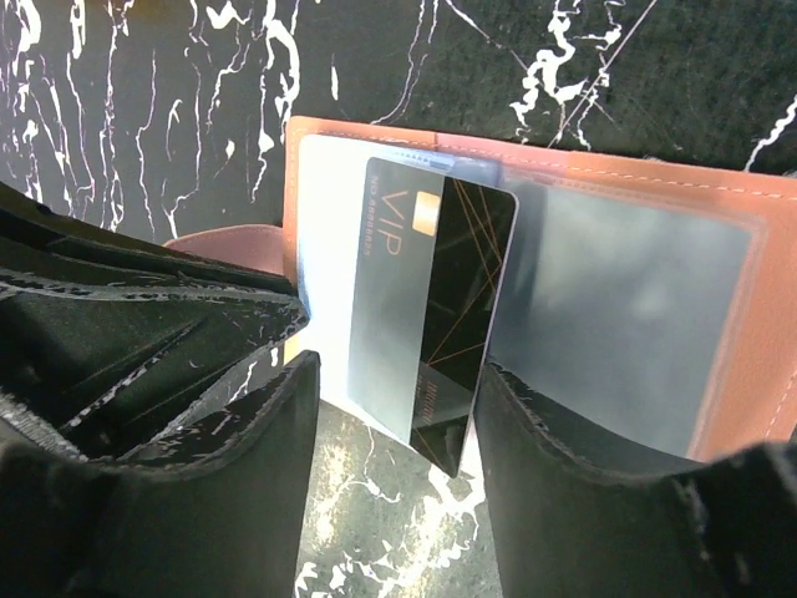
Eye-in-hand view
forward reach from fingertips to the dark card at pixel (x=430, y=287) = 1.1 centimetres
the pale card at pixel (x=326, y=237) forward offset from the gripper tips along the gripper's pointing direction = 4.1 centimetres
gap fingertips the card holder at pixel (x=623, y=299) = 6.6 centimetres
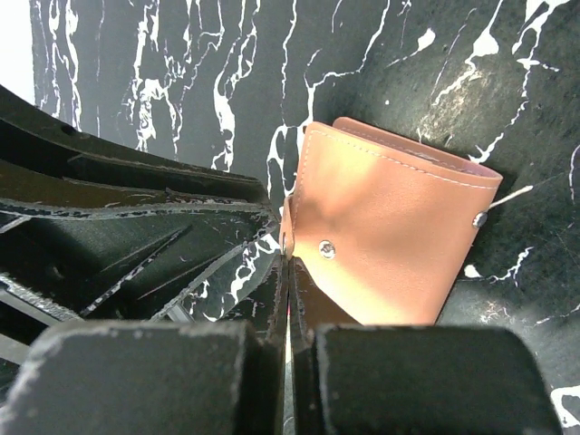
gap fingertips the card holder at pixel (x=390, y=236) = 4.3 centimetres
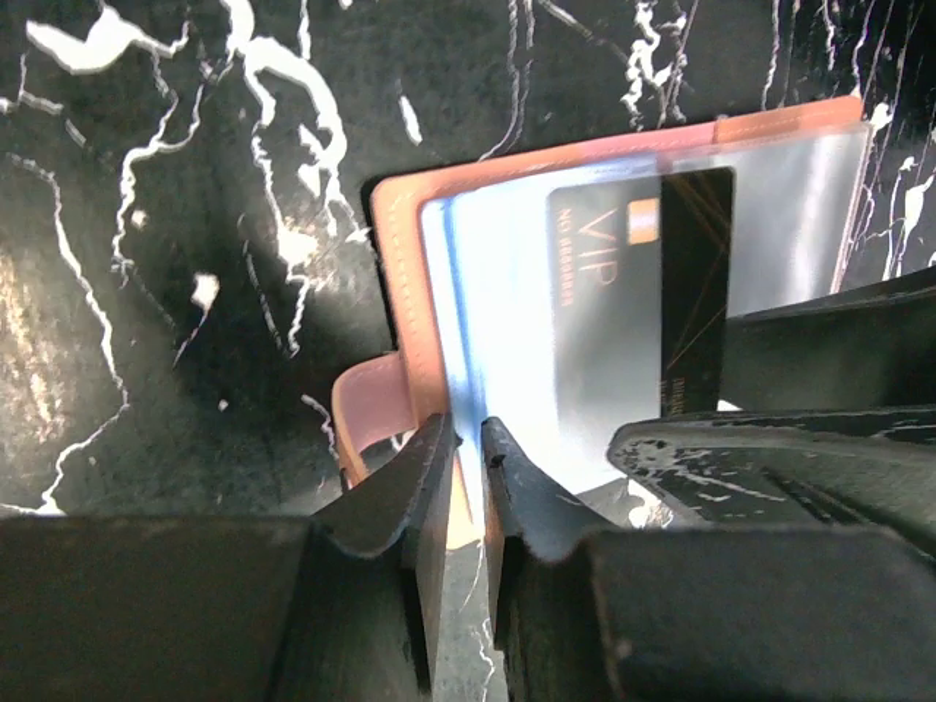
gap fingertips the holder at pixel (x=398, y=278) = 4.3 centimetres
